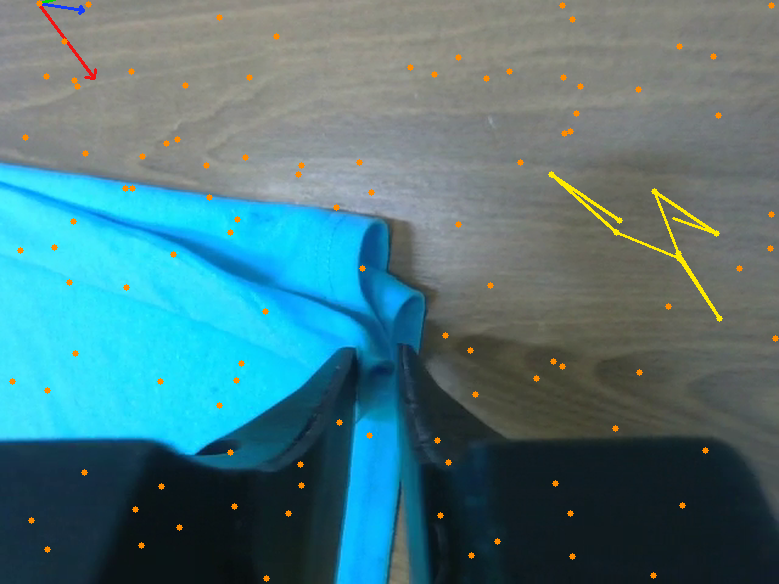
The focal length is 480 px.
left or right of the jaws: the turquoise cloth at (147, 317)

left

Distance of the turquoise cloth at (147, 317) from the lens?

22.3 centimeters

